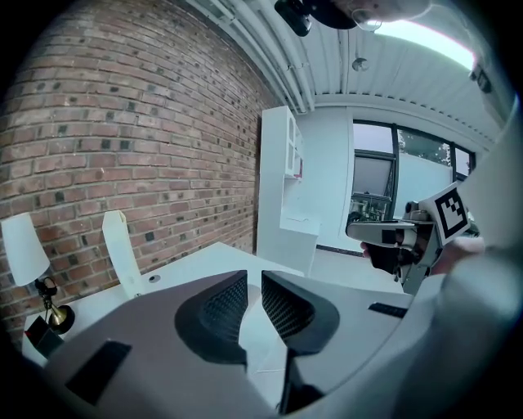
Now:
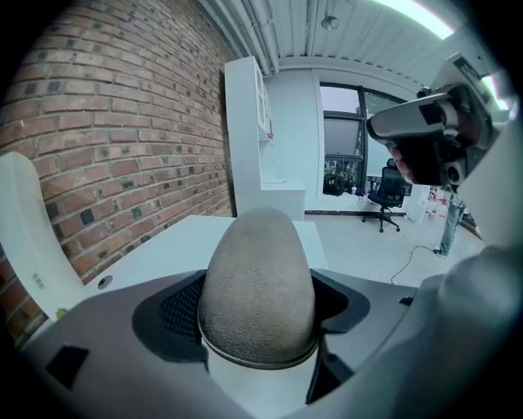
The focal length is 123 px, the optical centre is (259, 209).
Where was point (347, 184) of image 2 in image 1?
hidden
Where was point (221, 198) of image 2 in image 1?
[245, 228]
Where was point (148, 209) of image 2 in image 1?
[190, 235]
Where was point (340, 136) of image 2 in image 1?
[370, 175]
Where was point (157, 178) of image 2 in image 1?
[200, 215]
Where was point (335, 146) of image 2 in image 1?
[364, 185]
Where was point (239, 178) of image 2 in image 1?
[263, 214]
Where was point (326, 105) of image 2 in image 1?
[358, 144]
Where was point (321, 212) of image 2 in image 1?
[340, 250]
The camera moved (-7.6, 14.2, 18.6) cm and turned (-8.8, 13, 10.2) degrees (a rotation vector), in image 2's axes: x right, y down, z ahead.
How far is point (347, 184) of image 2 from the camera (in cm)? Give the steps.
Match in image 1: hidden, so can't triangulate
Estimated depth: about 218.5 cm
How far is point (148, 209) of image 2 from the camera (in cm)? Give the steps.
Match in image 1: (190, 235)
Lens distortion: too large to triangulate
Estimated depth: about 39.9 cm
